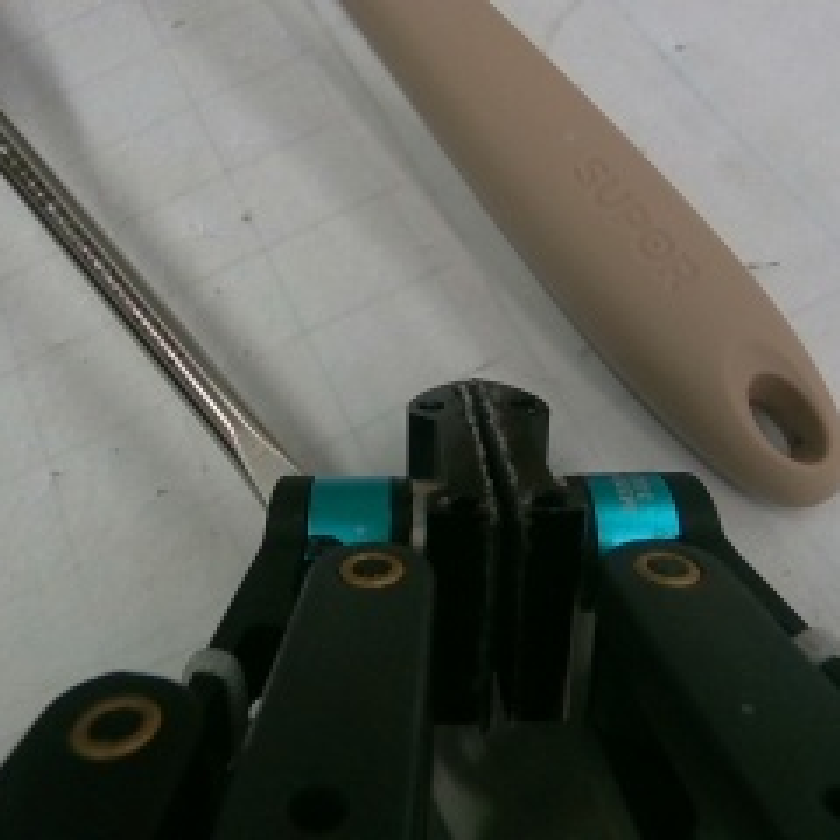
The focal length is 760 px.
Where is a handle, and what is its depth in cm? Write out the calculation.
Location: (656, 292)
Opposite edges: (546, 281), (666, 185)
Size in the image = sqrt((666 - 546)^2 + (281 - 185)^2) = 154 px
Real size ≈ 2.1 cm
Distance = focal length * real size / size in the image = 760 * 2.1 / 154 = 10.4 cm
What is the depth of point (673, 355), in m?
0.101
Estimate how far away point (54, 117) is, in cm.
15.5
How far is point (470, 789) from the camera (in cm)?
9.7
